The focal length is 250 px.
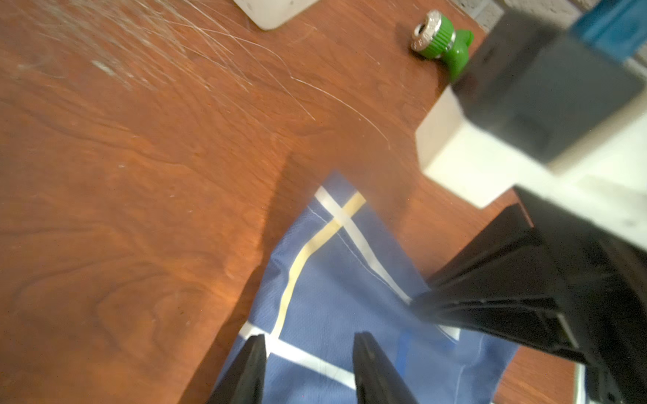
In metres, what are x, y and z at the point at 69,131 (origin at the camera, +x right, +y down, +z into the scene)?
(-0.176, -0.046, 0.163)

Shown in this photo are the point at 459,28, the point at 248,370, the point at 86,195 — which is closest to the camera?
the point at 248,370

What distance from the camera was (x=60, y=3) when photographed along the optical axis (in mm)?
178

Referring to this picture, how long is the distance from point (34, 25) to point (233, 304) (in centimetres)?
24.0

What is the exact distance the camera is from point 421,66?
0.288 meters

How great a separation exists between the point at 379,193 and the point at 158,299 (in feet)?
0.618

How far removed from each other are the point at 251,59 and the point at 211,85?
4.4cm

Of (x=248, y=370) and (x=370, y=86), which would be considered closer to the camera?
(x=248, y=370)

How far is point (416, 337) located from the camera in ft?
0.695

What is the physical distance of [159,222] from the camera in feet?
0.556

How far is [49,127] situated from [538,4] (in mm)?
575

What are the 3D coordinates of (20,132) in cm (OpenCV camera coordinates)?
(-20.0, -4.3, 15.4)

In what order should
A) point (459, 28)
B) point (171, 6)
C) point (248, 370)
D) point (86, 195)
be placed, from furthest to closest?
point (459, 28) > point (171, 6) > point (86, 195) > point (248, 370)

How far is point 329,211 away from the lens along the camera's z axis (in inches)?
8.23

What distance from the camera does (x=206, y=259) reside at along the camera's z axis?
174mm

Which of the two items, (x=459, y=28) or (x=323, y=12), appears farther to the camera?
(x=459, y=28)

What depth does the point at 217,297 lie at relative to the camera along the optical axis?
17.1 centimetres

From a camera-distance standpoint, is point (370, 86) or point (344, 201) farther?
point (370, 86)

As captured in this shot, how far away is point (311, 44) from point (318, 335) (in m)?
0.247

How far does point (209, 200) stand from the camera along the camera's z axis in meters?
0.183

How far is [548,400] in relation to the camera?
0.245 metres

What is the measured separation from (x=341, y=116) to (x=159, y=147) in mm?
156

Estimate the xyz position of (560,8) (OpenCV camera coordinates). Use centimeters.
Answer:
(33.2, -25.5, 35.7)
